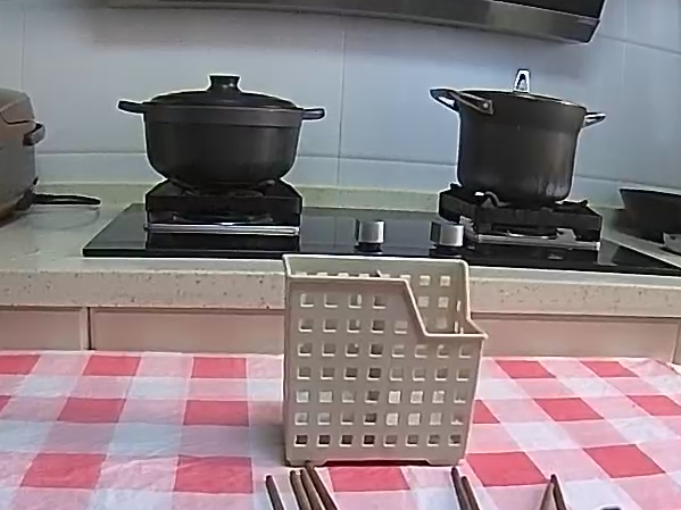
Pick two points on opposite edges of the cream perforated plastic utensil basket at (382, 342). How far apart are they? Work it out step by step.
Real span ≈ 14.4 cm
Edge pixels: (285, 359), (479, 361)
Span in the image = √((479 − 285)² + (361 − 359)²) = 194 px
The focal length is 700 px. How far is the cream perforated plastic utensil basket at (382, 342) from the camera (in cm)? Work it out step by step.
Distance from the camera = focal length × real span / span in the image = 700 × 14.4 / 194 = 52.0 cm
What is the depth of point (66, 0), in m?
1.176
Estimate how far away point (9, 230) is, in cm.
96.4
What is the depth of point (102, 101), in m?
1.239
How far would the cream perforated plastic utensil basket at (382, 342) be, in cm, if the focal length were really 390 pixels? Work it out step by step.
Distance from the camera = focal length × real span / span in the image = 390 × 14.4 / 194 = 28.9 cm
